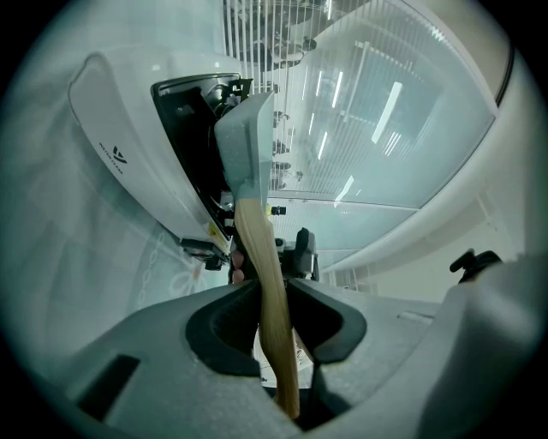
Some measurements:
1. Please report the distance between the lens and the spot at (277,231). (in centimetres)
128.9cm.
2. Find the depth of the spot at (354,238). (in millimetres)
Roughly 1409mm.
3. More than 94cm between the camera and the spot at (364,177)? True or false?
False.
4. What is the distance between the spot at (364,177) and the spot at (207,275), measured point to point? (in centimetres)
Approximately 88.5cm.
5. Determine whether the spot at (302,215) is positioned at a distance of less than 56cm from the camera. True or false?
False.
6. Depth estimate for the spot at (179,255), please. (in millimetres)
The camera is 180mm from the spot at (179,255).
